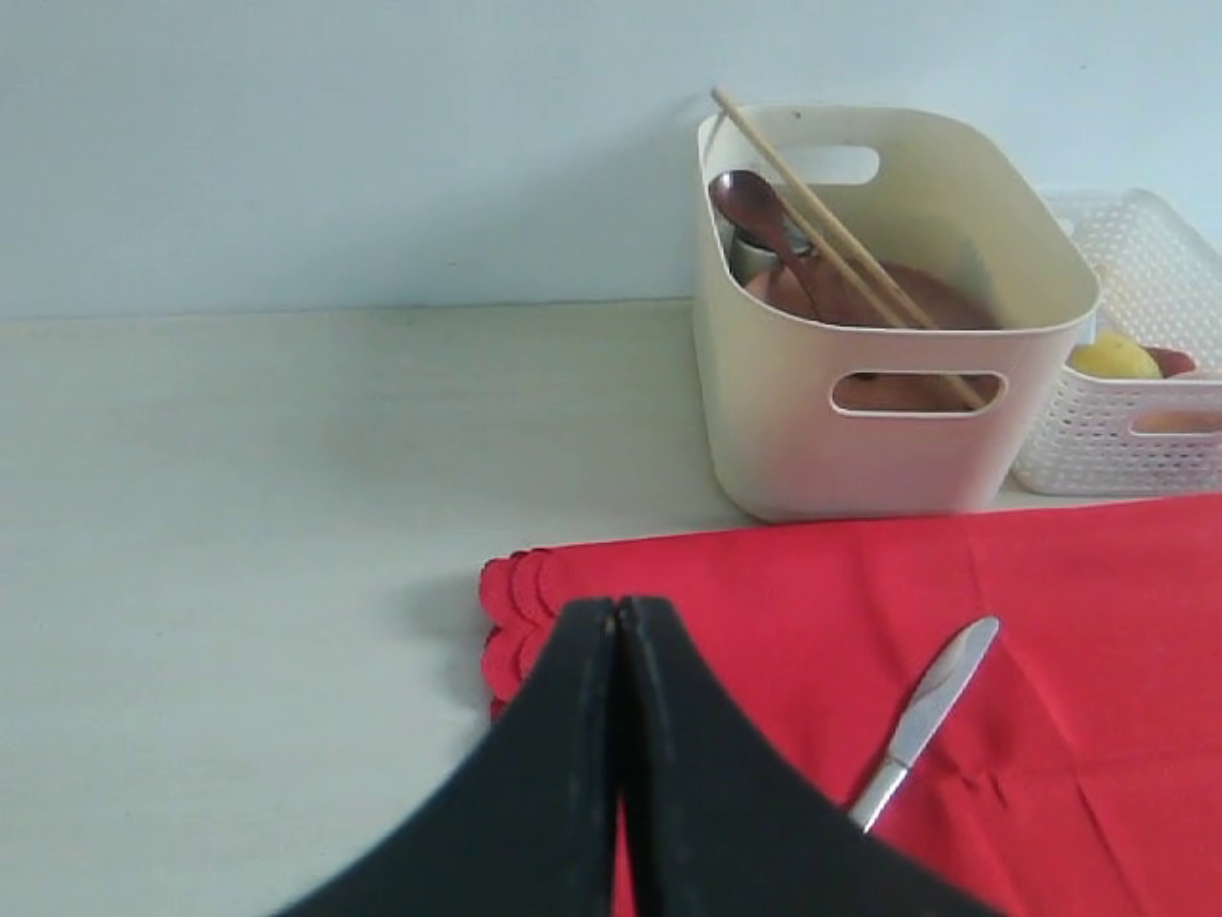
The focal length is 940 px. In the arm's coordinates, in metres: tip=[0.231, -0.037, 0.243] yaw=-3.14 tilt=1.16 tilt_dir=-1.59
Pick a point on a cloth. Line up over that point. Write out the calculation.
Cloth: pixel (1062, 793)
Going straight down, the gripper lands: below the picture
Error right in the picture ≈ 0.200 m
Error up in the picture ≈ 0.110 m
Picture right, in the arm's axes = (cos(yaw), sin(yaw)) = (cos(-3.14), sin(-3.14)) = (-1.000, -0.002)
Picture up, in the arm's axes = (-sin(yaw), cos(yaw)) = (0.002, -1.000)
Move = error right · picture right + error up · picture up = 0.200 · (-1.000, -0.002) + 0.110 · (0.002, -1.000) = (-0.200, -0.110) m
New position = tip + move = (0.231, -0.037) + (-0.200, -0.110) = (0.031, -0.147) m
Length of the move = √((-0.200)² + (-0.110)²) = 0.228 m
Lined up already (within 0.02 m)? 0.228 ≥ 0.02, so no
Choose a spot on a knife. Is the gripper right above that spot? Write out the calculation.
Knife: pixel (957, 663)
Going straight down, the gripper lands: below the picture
Error right in the picture ≈ 0.173 m
Error up in the picture ≈ 0.170 m
Picture right, in the arm's axes = (cos(yaw), sin(yaw)) = (cos(-3.14), sin(-3.14)) = (-1.000, -0.002)
Picture up, in the arm's axes = (-sin(yaw), cos(yaw)) = (0.002, -1.000)
Move = error right · picture right + error up · picture up = 0.173 · (-1.000, -0.002) + 0.170 · (0.002, -1.000) = (-0.173, -0.170) m
New position = tip + move = (0.231, -0.037) + (-0.173, -0.170) = (0.058, -0.207) m
Length of the move = √((-0.173)² + (-0.170)²) = 0.243 m
Lined up (within 0.02 m)? 0.243 ≥ 0.02, so no
